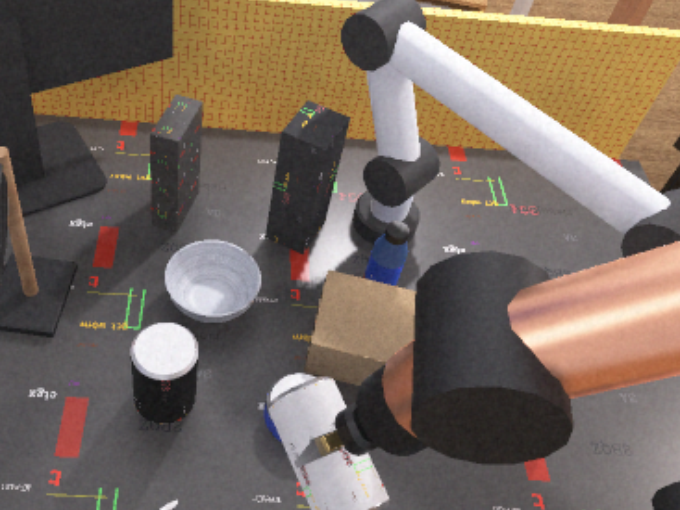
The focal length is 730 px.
From the look of it, the bottle at <388, 255> is 37.5 in from the camera.
From the look of it, the point at <249, 153> is 46.1 in from the camera.
From the look of it, the bowl at <212, 280> is 38.9 in from the camera.
From the look of it, the point at <245, 258> is 38.4 in from the camera.
From the look of it, the point at <390, 236> is 36.9 in from the camera.
From the look of it, the point at <625, 403> is 39.1 in from the camera.
The depth at the point at <362, 151> is 48.1 in.
